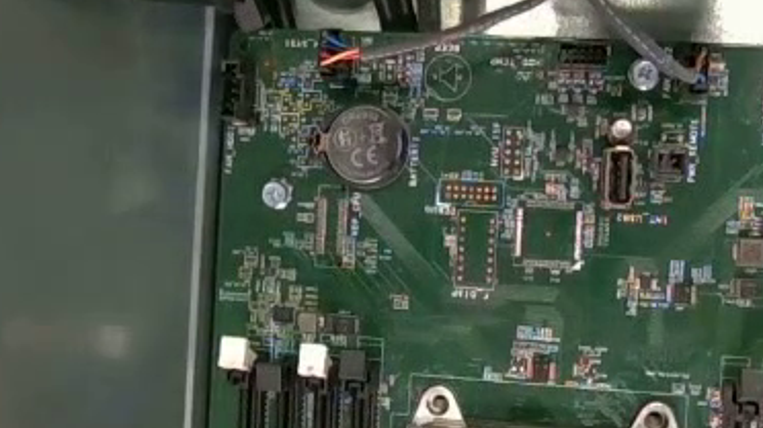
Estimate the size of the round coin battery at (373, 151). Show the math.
Real span ≈ 2.3 cm
Edge pixels: (338, 112), (396, 178)
Apparent span = √((396 - 338)² + (178 - 112)²) = 88 px
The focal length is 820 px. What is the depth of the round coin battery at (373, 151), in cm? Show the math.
Depth = focal length × real span / apparent span = 820 × 2.3 / 88 = 21.4 cm
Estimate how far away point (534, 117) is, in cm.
21.0
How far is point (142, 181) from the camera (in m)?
0.185
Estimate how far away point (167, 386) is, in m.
0.202
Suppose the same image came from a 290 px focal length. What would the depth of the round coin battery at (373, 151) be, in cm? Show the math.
Depth = focal length × real span / apparent span = 290 × 2.3 / 88 = 7.6 cm
